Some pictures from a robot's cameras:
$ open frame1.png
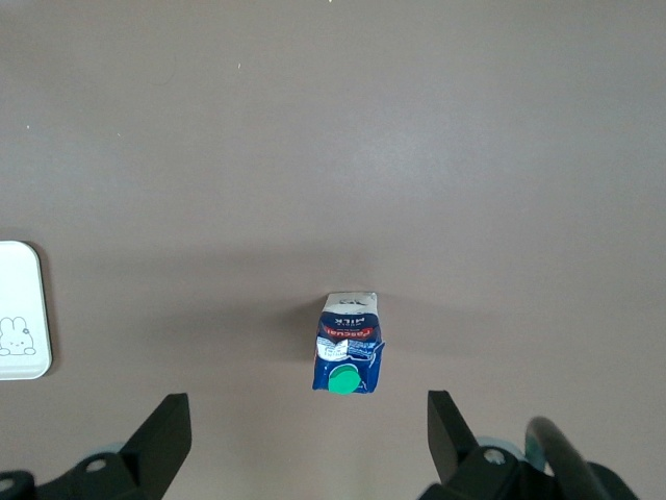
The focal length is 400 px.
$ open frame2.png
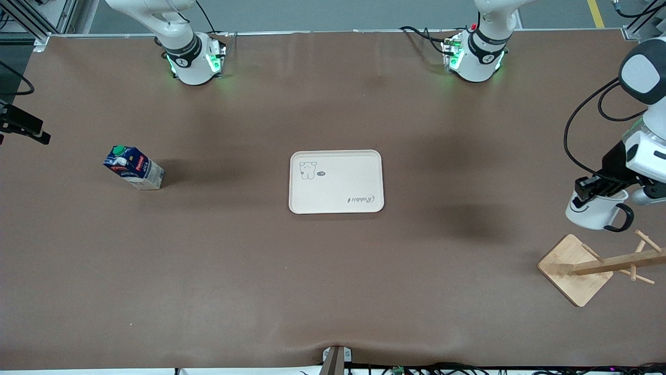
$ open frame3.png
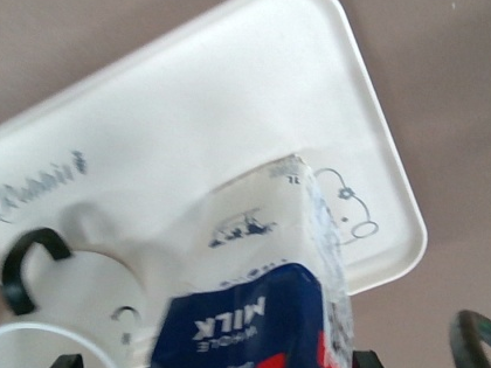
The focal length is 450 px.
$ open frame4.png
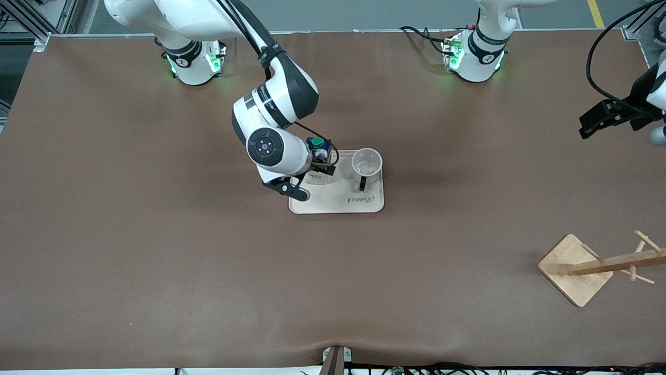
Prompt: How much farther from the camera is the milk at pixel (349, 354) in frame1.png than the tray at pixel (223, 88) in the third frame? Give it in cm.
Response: 14.9

